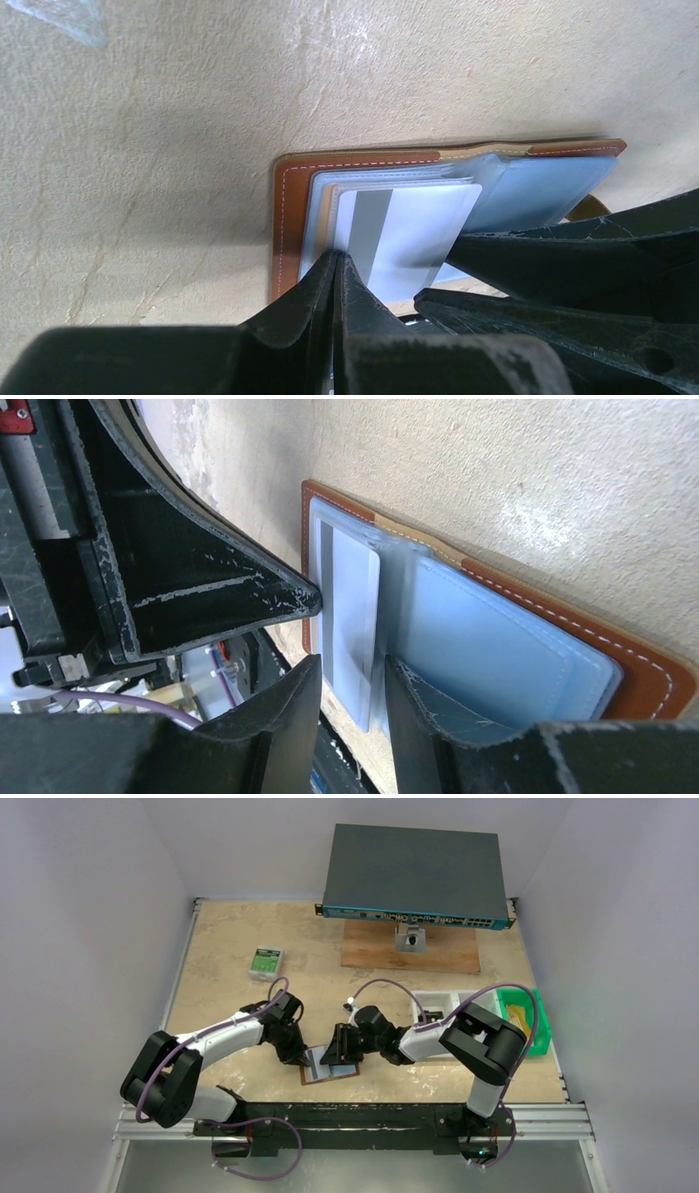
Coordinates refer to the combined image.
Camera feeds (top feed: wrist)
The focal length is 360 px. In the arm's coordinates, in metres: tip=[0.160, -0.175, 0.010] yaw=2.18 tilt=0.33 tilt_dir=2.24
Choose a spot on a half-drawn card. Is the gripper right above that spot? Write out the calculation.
Half-drawn card: pixel (421, 231)
Spot straight below the gripper: (329, 241)
Offset right in the picture ~ 0.037 m
Offset up in the picture ~ 0.007 m
Picture right, in the arm's axes = (cos(yaw), sin(yaw)) = (cos(2.18), sin(2.18)) = (-0.572, 0.820)
Picture up, in the arm's axes = (-sin(yaw), cos(yaw)) = (-0.820, -0.572)
Move = offset right * picture right + offset up * picture up = 0.037 * (-0.572, 0.820) + 0.007 * (-0.820, -0.572) = (-0.027, 0.026) m
New position = tip + move = (0.160, -0.175) + (-0.027, 0.026) = (0.133, -0.149) m
Length of the move = sqrt((-0.027)**2 + 0.026**2) = 0.037 m
Lined up (within 0.02 m)? 0.037 >= 0.02, so no
